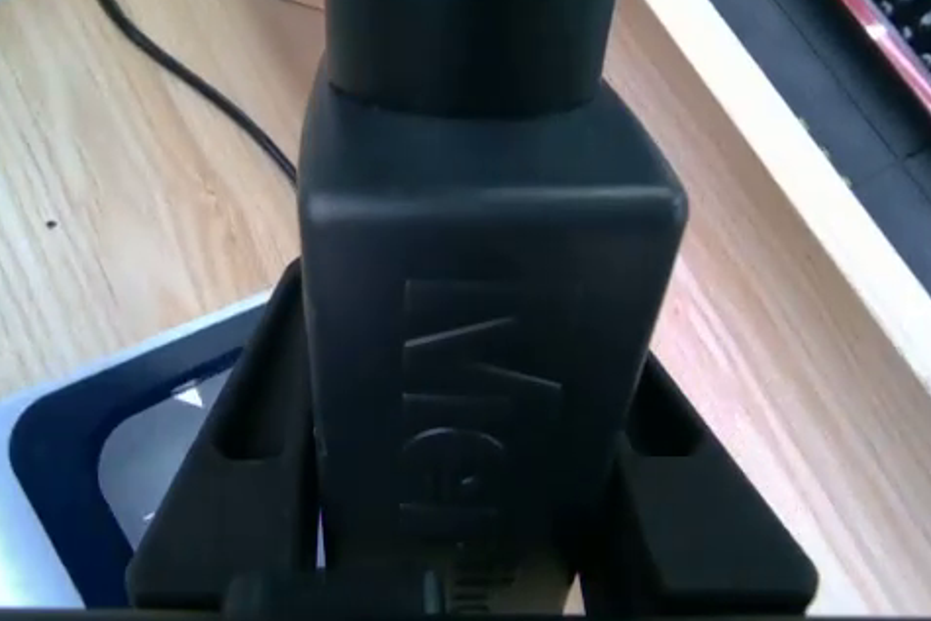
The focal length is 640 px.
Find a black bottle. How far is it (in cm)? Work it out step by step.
Location: (492, 196)
Endpoints: (304, 276), (667, 276)
Size in pixels = 667 - 304 = 363 px
Real size ≈ 3.5 cm
Depth = focal length × real size / size in pixels = 640 × 3.5 / 363 = 6.2 cm
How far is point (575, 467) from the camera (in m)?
0.07
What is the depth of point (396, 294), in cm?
6.2
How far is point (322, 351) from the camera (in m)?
0.07
